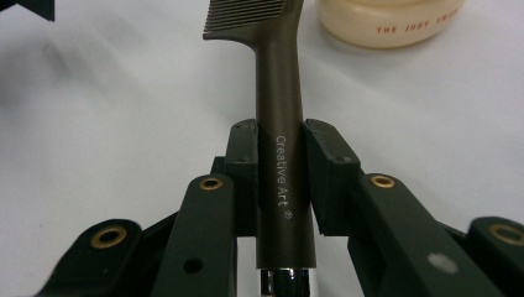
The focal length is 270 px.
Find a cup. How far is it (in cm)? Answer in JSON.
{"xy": [388, 24], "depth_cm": 17.3}
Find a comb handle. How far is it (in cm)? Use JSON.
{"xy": [282, 116], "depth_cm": 9.0}
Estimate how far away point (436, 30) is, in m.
0.18
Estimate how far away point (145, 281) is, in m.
0.06
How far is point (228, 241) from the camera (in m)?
0.05
